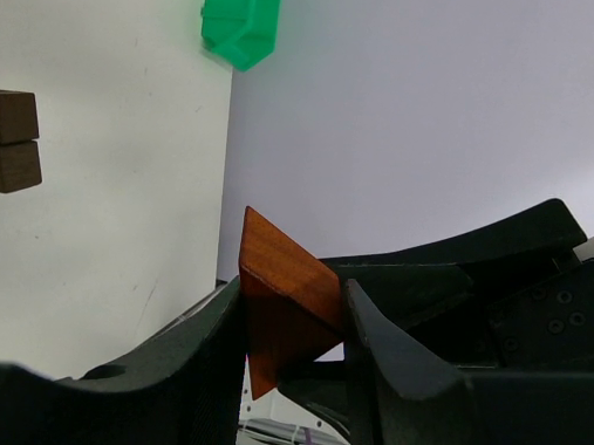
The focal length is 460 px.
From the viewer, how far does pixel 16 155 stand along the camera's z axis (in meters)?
0.29

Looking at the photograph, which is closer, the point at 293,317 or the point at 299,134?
the point at 293,317

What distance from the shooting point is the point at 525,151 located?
75.8cm

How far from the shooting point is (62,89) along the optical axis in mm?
439

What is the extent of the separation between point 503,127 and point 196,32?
515 millimetres

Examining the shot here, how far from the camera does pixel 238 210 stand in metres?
0.91

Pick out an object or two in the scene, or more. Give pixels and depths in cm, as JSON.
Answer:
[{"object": "reddish-brown triangular wedge", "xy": [286, 295], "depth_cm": 12.5}]

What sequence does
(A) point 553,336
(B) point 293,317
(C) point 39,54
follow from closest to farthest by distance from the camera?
(B) point 293,317 → (A) point 553,336 → (C) point 39,54

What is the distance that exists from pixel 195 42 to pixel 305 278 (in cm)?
61.8

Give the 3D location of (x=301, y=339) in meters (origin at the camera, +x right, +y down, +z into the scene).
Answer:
(0.001, 0.034, 0.133)

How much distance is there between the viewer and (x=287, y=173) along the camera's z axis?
867 mm

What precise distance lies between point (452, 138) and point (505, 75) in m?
0.13

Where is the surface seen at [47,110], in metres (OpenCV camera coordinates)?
(-0.229, -0.103, 0.426)

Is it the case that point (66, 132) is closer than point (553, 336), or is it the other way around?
point (553, 336)

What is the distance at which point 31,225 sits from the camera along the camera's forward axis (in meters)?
0.43

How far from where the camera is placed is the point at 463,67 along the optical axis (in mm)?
759

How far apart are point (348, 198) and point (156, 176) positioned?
0.36 metres

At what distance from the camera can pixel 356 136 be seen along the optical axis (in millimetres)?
824
